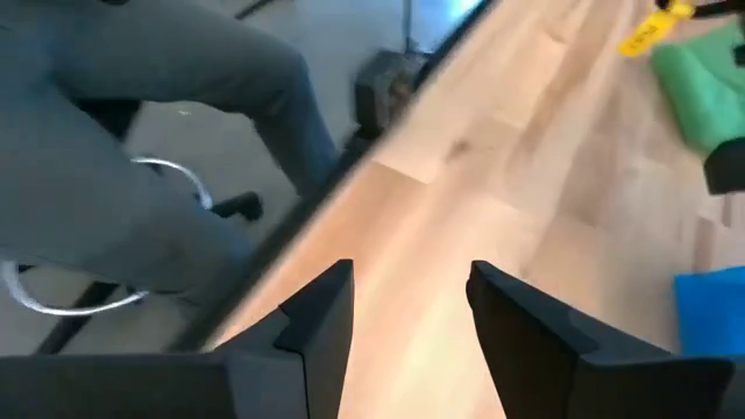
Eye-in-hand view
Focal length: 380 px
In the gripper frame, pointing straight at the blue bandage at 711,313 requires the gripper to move down.
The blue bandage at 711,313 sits 206 mm from the gripper's fingertips.
